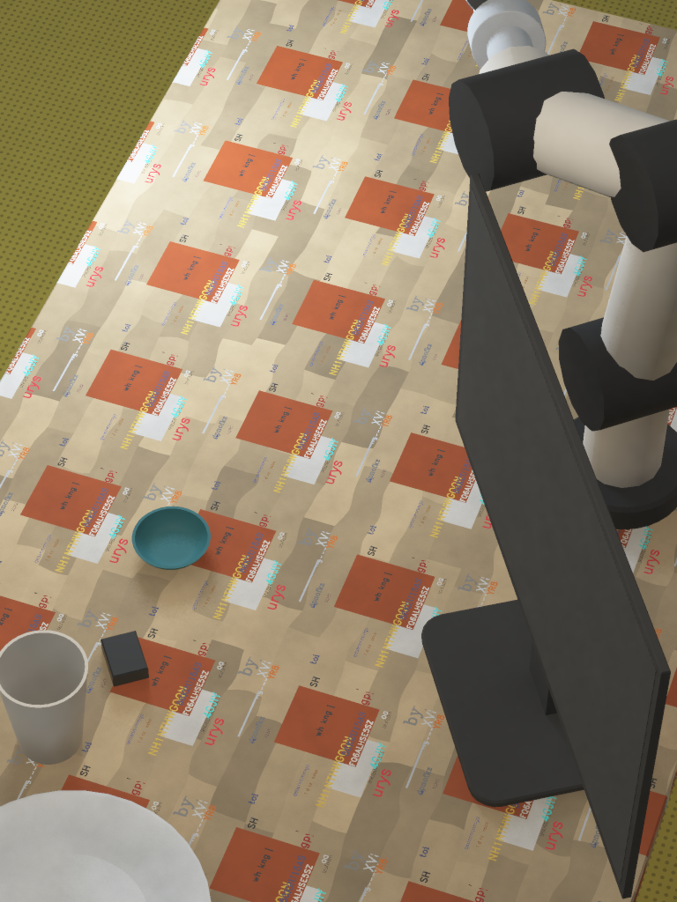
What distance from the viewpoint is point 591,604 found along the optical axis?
2.263 metres

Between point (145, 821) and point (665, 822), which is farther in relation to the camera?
point (665, 822)

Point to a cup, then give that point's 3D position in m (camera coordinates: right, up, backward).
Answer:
[45,693], at (-0.275, -0.228, -2.555)

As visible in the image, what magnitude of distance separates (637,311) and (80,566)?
2.014ft

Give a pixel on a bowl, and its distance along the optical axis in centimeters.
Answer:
(171, 537), 270.5 centimeters

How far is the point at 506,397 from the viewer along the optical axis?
8.007ft

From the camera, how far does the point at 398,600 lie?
104.85 inches

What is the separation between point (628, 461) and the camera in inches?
105.39

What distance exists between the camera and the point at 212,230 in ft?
9.770

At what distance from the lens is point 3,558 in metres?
2.693

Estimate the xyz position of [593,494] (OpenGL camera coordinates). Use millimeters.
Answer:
(205, -35, -2195)

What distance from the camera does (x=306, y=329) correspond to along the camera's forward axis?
9.470ft

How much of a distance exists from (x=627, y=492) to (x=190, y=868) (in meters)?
0.594

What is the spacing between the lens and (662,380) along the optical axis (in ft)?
8.465

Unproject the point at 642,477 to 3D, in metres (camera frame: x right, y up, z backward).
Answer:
(0.301, -0.027, -2.703)

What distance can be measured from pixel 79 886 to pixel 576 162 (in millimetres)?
785

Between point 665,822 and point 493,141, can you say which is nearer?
point 493,141

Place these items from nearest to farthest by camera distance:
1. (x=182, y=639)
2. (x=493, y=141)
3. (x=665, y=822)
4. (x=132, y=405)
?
1. (x=493, y=141)
2. (x=182, y=639)
3. (x=132, y=405)
4. (x=665, y=822)

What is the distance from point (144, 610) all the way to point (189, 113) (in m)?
0.697
